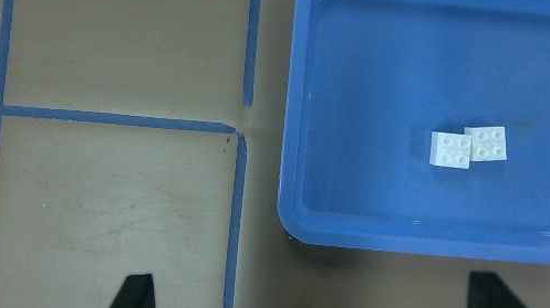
Operator: lateral delta fingertips to the tiny white square plastic brick at pixel (449, 147)
A. 16 centimeters to the right
B. 16 centimeters to the left
Robot: A
Operator: How far does the camera sit from the tiny white square plastic brick at pixel (449, 147)?
A. 32 centimeters
B. 49 centimeters
Robot: B
